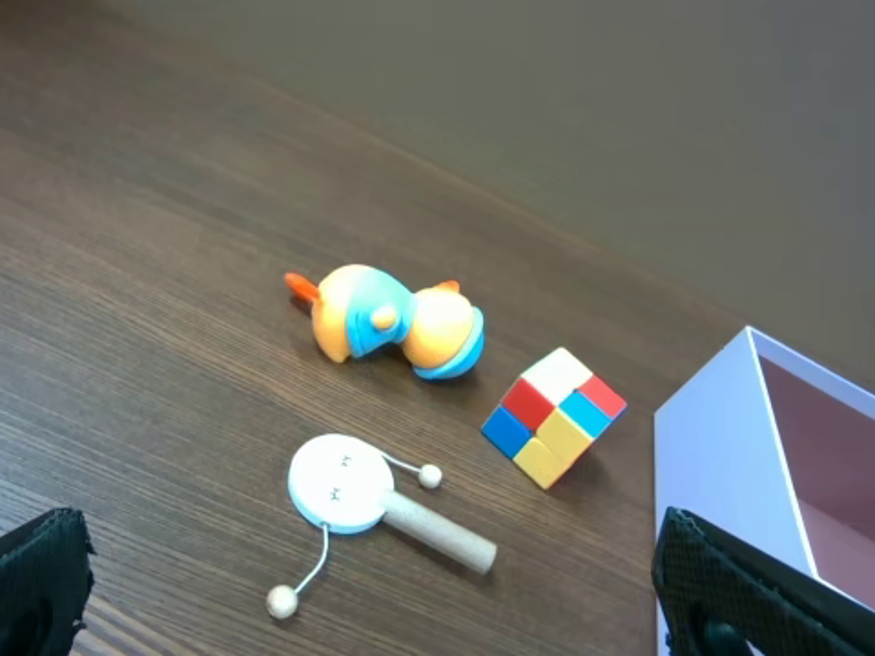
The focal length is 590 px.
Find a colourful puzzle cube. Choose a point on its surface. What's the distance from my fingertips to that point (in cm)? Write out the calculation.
Where the fingertips would meet: at (369, 538), depth ~ 9.5 cm
Colourful puzzle cube: at (558, 409), depth ~ 31.1 cm
Forward = object depth - fingertip depth = 31.1 - 9.5 = 21.6 cm
Right of the fingertips ~ 9.7 cm
Down from the fingertips ~ 0.8 cm
Straight-line distance = sqrt(forward**2 + right**2 + down**2) = sqrt(21.6**2 + 9.7**2 + 0.8**2) = 23.7 cm
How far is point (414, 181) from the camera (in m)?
0.566
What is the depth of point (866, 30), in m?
0.467
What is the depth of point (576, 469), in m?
0.357
